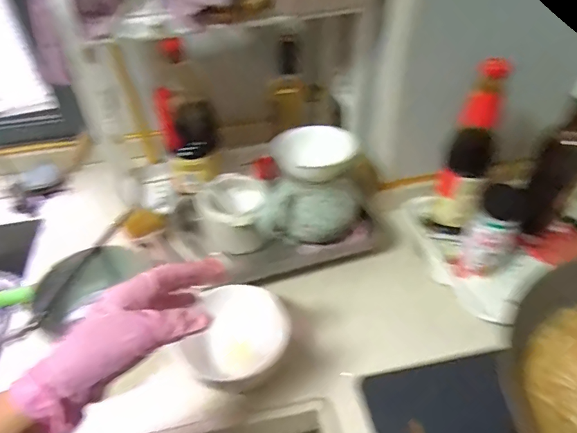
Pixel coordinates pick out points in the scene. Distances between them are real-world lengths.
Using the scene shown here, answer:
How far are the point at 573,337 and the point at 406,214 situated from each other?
0.336m

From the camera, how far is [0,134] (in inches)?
34.48

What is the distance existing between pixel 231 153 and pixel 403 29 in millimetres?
408

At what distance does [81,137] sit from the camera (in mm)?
820

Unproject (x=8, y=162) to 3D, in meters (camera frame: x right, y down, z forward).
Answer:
(-0.575, -0.110, 0.893)

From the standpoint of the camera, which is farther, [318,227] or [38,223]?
[38,223]

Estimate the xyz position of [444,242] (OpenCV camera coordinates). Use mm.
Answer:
(250, 42, 697)

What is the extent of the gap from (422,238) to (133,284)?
49.2 centimetres

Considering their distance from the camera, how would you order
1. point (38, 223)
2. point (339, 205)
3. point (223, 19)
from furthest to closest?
point (38, 223) → point (339, 205) → point (223, 19)

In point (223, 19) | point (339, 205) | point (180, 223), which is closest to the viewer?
point (223, 19)

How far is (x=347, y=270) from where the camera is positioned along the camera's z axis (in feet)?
2.146

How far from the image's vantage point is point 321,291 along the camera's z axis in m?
0.624

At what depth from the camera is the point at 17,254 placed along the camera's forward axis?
2.798 feet

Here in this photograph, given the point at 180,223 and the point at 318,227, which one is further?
the point at 180,223

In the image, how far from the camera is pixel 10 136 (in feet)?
2.897

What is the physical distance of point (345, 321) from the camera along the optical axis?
594 millimetres

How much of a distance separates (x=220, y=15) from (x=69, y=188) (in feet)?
1.600

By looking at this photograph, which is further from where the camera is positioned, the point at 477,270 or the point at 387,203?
the point at 387,203

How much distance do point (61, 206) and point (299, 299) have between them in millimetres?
528

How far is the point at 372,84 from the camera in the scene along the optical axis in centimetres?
69.2

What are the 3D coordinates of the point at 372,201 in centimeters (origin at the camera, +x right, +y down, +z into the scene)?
(14.3, -2.5, 73.7)

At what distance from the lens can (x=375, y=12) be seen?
0.611 metres

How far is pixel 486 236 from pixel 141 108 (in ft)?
2.007
